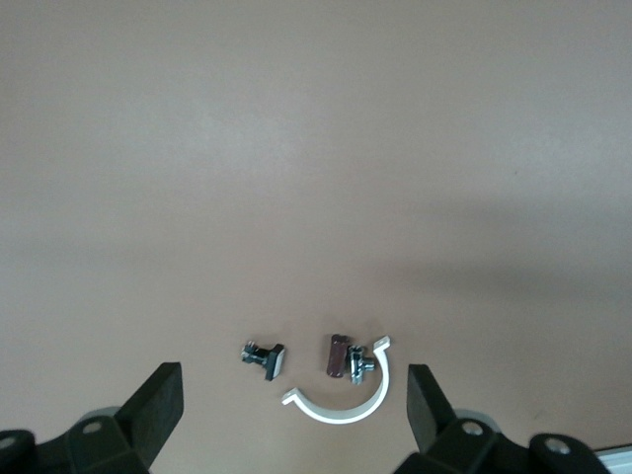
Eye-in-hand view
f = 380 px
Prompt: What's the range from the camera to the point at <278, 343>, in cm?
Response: Roughly 61.7 centimeters.

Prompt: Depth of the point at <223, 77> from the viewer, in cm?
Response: I'd say 55.0 centimeters.

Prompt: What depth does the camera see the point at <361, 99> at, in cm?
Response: Estimated at 53.8 centimeters.

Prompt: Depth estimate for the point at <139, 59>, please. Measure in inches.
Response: 21.9 inches, roughly.

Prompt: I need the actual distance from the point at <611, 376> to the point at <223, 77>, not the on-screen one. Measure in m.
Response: Somewhere around 0.733 meters.

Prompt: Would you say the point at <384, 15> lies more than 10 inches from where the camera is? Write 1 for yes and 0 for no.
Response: 1

